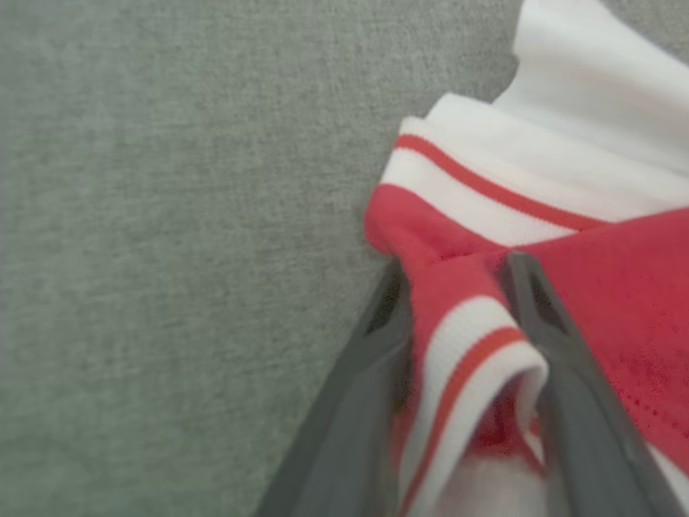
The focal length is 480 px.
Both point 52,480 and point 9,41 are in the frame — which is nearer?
point 52,480

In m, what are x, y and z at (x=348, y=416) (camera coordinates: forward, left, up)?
(0.068, -0.001, -0.022)

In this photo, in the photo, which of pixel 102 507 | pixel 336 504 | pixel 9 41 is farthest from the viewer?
pixel 9 41

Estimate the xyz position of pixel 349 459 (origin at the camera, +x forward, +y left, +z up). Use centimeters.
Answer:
(6.4, -0.1, -2.7)

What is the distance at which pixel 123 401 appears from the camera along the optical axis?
0.09 meters

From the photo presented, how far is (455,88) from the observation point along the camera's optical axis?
10.9 centimetres

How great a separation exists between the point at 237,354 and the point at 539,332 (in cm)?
5.5

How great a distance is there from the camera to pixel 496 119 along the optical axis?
104mm

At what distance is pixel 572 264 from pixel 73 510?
10.2 cm

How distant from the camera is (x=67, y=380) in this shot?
0.307ft

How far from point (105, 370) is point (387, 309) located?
0.169 ft

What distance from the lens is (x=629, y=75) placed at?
0.09 m

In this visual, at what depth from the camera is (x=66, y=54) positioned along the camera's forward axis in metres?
0.11

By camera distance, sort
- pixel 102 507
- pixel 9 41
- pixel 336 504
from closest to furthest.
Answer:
pixel 336 504, pixel 102 507, pixel 9 41

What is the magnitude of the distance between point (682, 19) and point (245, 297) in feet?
0.46

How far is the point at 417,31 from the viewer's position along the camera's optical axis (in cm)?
11.3

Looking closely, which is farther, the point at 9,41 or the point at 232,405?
the point at 9,41

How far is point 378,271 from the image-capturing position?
0.10 metres

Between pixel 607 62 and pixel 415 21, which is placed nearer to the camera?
pixel 607 62

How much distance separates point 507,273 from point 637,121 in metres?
0.05

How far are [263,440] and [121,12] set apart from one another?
3.84 inches

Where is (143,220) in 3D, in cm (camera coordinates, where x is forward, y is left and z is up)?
(10.1, 3.8, 0.7)

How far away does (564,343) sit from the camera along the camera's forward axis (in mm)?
72
